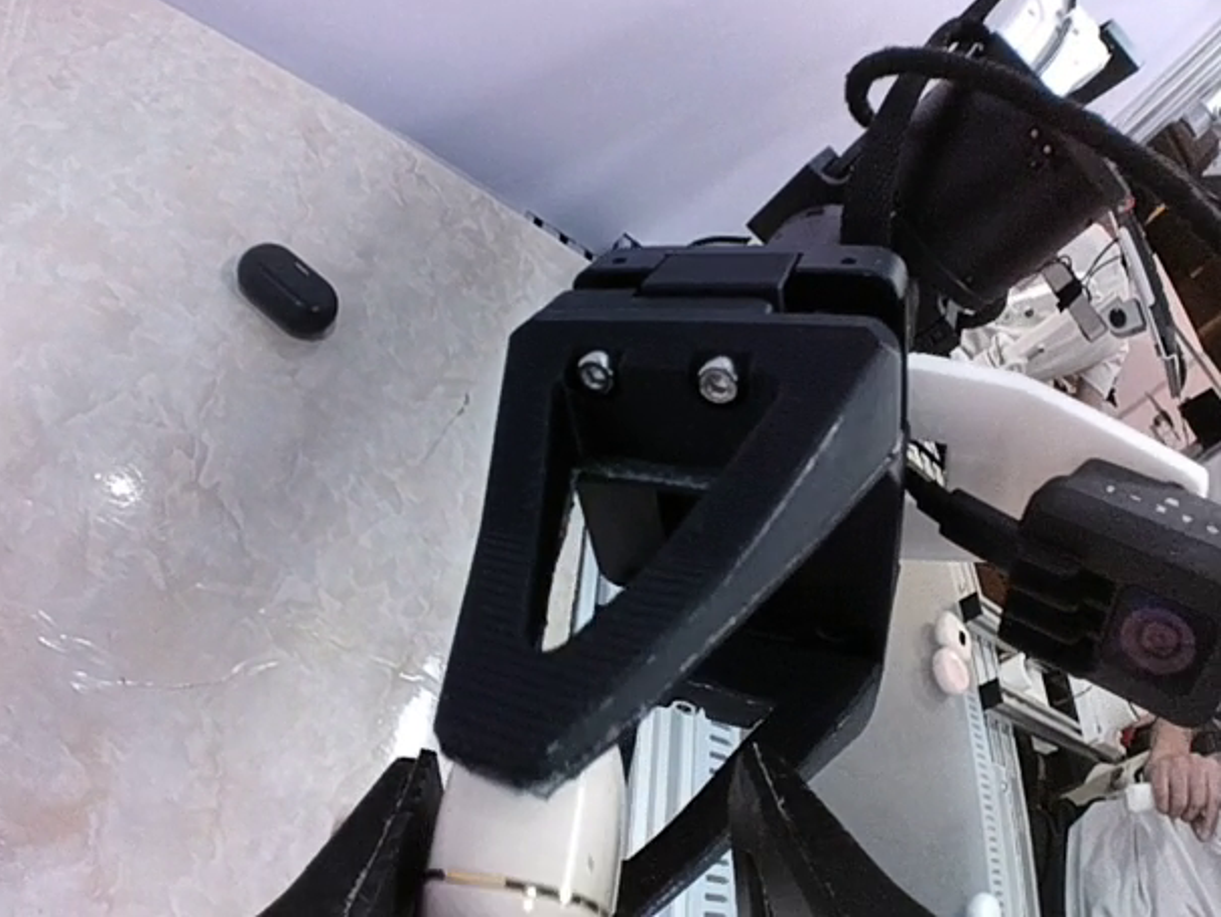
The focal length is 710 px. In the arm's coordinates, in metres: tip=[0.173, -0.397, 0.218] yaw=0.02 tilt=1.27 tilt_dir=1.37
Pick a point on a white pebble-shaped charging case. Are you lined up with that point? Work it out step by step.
White pebble-shaped charging case: pixel (526, 845)
Where the gripper would land, going straight down: (273, 872)
Gap right in the picture ≈ -0.018 m (measured in the arm's xy plane; from this camera angle, the point appears right of the landing spot)
Gap up in the picture ≈ -0.013 m (measured in the arm's xy plane; from this camera angle, the point appears above the landing spot)
Picture right, in the arm's axes = (cos(yaw), sin(yaw)) = (cos(0.02), sin(0.02)) = (1.000, 0.020)
Picture up, in the arm's axes = (-sin(yaw), cos(yaw)) = (-0.020, 1.000)
Move = gap right · picture right + gap up · picture up = -0.018 · (1.000, 0.020) + (-0.013) · (-0.020, 1.000) = (-0.018, -0.013) m
Target = tip + move = (0.173, -0.397) + (-0.018, -0.013) = (0.155, -0.410) m
Distance to move = √((-0.018)² + (-0.013)²) = 0.022 m
Lined up (within 0.02 m)? 0.022 ≥ 0.02, so no
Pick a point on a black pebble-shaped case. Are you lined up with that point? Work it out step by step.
Black pebble-shaped case: pixel (289, 289)
Where the gripper would land, going straight down: (273, 872)
Gap right in the picture ≈ -0.067 m (measured in the arm's xy plane; from this camera angle, the point appears right of the landing spot)
Gap up in the picture ≈ 0.285 m
Picture right, in the arm's axes = (cos(yaw), sin(yaw)) = (cos(0.02), sin(0.02)) = (1.000, 0.020)
Picture up, in the arm's axes = (-sin(yaw), cos(yaw)) = (-0.020, 1.000)
Move = gap right · picture right + gap up · picture up = -0.067 · (1.000, 0.020) + 0.285 · (-0.020, 1.000) = (-0.073, 0.284) m
Target = tip + move = (0.173, -0.397) + (-0.073, 0.284) = (0.100, -0.113) m
Distance to move = √((-0.073)² + 0.284²) = 0.293 m
Lined up (within 0.02 m)? 0.293 ≥ 0.02, so no
